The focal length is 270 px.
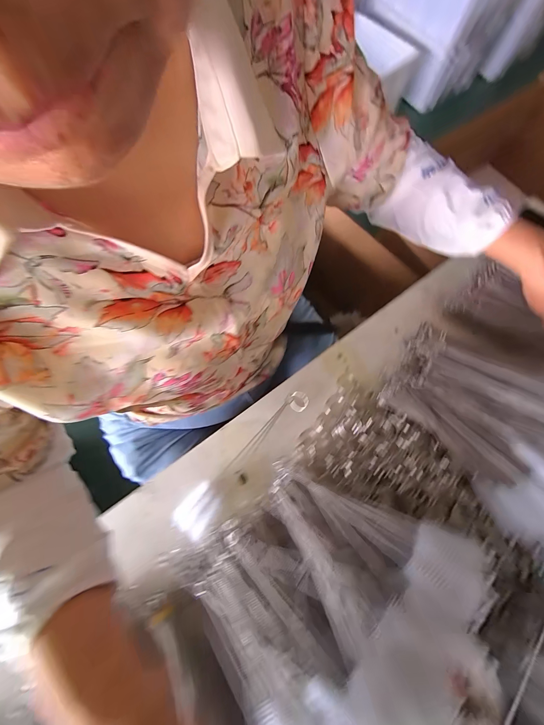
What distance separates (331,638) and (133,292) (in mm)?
310

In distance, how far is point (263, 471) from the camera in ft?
1.103

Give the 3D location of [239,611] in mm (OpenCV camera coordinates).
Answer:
(-31, 236, 255)

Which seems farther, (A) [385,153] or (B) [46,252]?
(A) [385,153]

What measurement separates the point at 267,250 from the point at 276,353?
7.70 inches

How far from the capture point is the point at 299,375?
1.250ft

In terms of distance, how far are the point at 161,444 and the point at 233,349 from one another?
0.226 meters

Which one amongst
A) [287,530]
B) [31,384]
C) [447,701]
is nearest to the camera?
[31,384]

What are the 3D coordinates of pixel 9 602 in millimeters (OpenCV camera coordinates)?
(-173, 158, 177)

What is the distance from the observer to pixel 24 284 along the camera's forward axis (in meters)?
0.140

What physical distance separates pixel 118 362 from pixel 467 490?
358 mm

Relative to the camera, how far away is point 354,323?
3.331ft

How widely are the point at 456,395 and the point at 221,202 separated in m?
0.308

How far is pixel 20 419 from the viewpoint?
21.4cm

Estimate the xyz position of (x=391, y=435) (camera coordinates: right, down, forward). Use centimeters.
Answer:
(14.6, 9.0, 33.0)

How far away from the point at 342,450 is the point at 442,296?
10.61 inches

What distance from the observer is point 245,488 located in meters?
0.336

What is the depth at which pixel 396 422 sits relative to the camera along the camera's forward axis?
332mm

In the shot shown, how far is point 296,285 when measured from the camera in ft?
0.912

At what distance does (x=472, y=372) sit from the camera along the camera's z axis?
0.310 m

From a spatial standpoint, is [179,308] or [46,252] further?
[179,308]

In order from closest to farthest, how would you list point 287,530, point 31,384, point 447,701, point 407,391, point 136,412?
point 31,384, point 447,701, point 287,530, point 407,391, point 136,412
